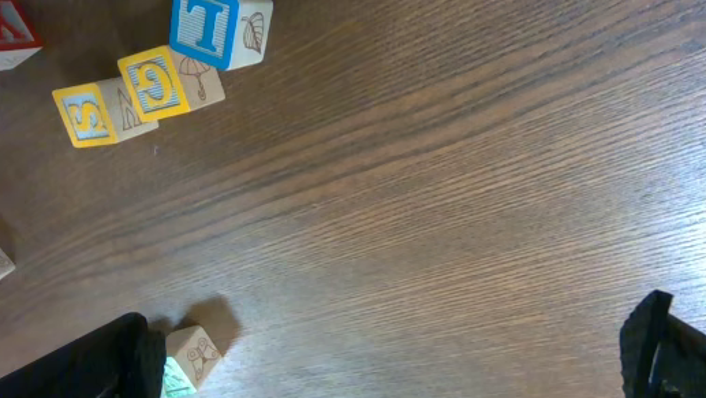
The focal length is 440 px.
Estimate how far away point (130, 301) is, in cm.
31.0
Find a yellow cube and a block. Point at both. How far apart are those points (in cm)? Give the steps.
Yellow cube: pixel (175, 85), depth: about 20.2 cm
Block: pixel (220, 14), depth: about 18.4 cm
Gap across the image: about 3.7 cm
Depth gap = 20.2 - 18.4 = 1.8 cm
Distance = sqrt(gap across the image^2 + depth gap^2) = sqrt(3.7^2 + 1.8^2) = 4.1 cm
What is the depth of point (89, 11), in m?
0.236
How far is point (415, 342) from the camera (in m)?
0.256
